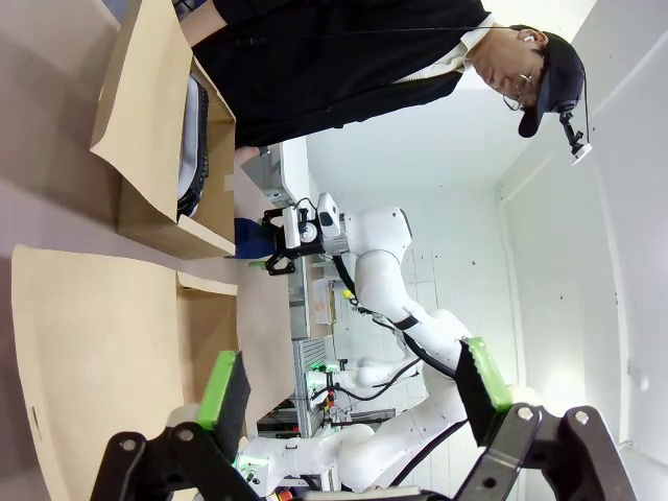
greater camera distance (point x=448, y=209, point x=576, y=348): Point x=448, y=209
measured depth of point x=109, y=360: 0.26 m
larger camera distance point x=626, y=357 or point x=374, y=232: Point x=626, y=357
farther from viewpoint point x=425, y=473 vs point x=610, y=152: Point x=425, y=473
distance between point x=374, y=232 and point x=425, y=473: 3.09 m
